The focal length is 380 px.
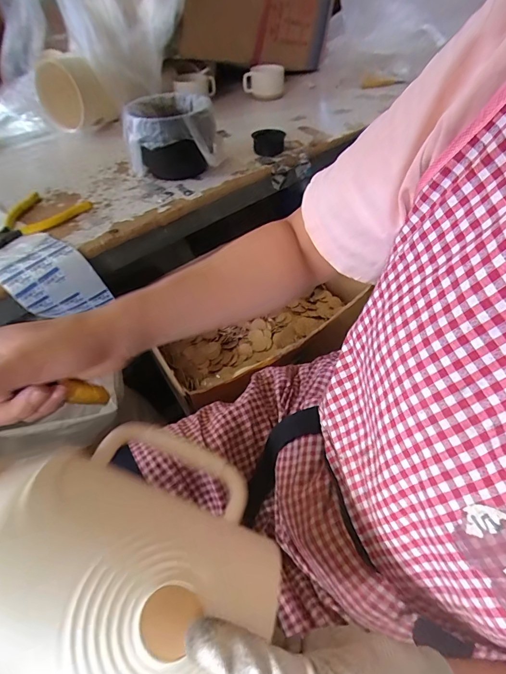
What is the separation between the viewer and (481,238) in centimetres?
19.5

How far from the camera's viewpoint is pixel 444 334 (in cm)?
20.3

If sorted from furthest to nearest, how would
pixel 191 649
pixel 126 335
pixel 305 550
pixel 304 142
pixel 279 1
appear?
pixel 279 1 → pixel 304 142 → pixel 305 550 → pixel 126 335 → pixel 191 649

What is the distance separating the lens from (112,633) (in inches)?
7.37

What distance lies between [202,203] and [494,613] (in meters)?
0.63

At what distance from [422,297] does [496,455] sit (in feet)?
0.30

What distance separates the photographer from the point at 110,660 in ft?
0.60

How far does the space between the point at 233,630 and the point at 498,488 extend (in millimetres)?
151

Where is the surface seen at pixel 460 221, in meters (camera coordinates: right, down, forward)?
(0.116, -0.065, 0.212)

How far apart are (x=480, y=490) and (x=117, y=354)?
0.26 m

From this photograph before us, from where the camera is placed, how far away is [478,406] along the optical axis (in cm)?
19.8

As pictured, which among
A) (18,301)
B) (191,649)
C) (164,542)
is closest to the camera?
(191,649)

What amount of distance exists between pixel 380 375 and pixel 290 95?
1.14 m

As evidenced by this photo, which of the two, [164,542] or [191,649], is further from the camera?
[164,542]

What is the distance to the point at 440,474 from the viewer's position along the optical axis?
0.686 ft

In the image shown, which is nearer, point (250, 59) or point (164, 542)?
point (164, 542)

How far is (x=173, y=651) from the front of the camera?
190 mm

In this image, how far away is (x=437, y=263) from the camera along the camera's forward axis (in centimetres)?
22.1

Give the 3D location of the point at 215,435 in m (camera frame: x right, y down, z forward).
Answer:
(-0.043, 0.113, 0.433)

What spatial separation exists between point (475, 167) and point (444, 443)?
0.15 meters

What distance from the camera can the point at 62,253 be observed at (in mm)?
545

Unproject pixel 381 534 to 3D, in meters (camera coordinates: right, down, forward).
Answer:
(0.089, 0.136, 0.261)

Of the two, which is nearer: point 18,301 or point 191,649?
point 191,649
